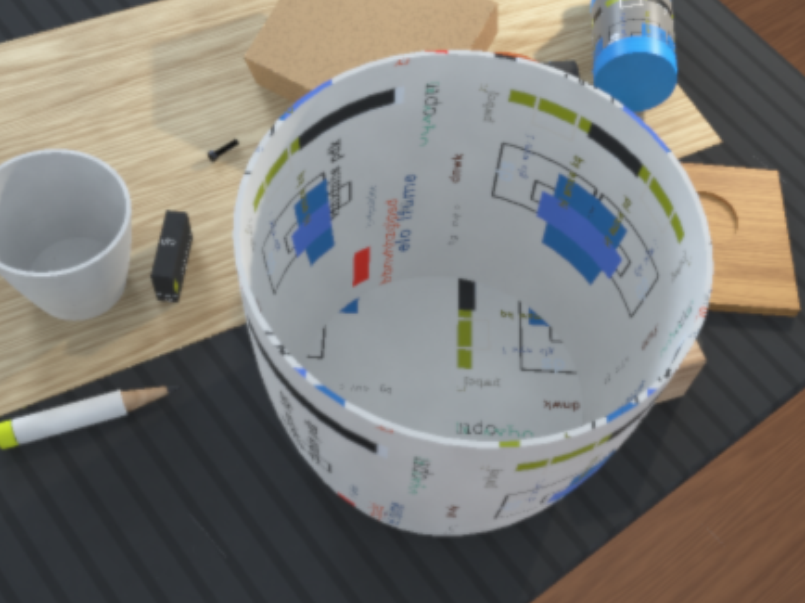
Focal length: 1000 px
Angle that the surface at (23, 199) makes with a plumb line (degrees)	12
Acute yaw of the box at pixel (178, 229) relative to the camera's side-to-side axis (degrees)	85
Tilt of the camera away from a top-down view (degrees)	32
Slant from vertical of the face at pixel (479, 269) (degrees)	17
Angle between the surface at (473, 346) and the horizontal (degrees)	0
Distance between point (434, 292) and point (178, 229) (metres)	0.163
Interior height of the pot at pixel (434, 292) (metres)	0.171
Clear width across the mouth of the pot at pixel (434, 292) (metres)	0.215
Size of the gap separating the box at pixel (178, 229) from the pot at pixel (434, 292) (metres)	0.078
